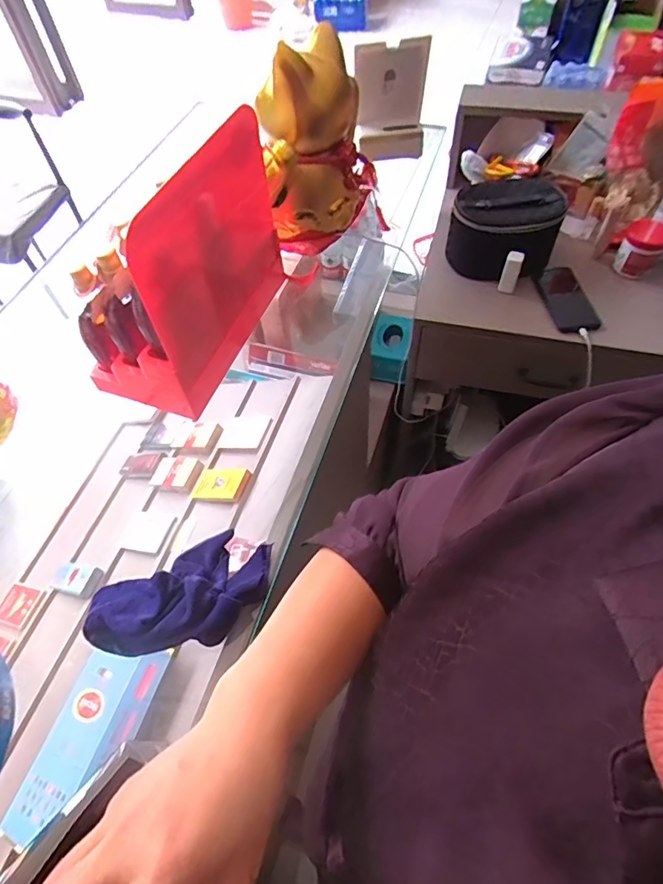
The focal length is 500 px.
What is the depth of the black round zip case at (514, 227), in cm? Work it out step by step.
Edge pixels: (449, 217), (565, 216)
True size ≈ 22.8 cm
Size in pixels = sqrt((565 - 449)^2 + (217 - 216)^2) = 116 px
Distance from the camera = focal length * true size / size in pixels = 500 * 22.8 / 116 = 98.3 cm
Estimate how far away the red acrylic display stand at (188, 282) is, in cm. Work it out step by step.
Edge pixels: (257, 123), (95, 385)
True size ≈ 36.6 cm
Size in pixels = sqrt((257 - 95)^2 + (385 - 123)^2) = 308 px
Distance from the camera = focal length * true size / size in pixels = 500 * 36.6 / 308 = 59.4 cm
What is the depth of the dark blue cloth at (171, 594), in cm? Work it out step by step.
Edge pixels: (82, 633), (272, 547)
True size ≈ 19.8 cm
Size in pixels = sqrt((272 - 82)^2 + (633 - 547)^2) = 209 px
Distance from the camera = focal length * true size / size in pixels = 500 * 19.8 / 209 = 47.4 cm
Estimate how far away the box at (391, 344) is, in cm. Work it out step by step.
Edge pixels: (394, 314), (384, 382)
True size ≈ 16.7 cm
Size in pixels = sqrt((394 - 384)^2 + (382 - 314)^2) = 69 px
Distance from the camera = focal length * true size / size in pixels = 500 * 16.7 / 69 = 121.0 cm
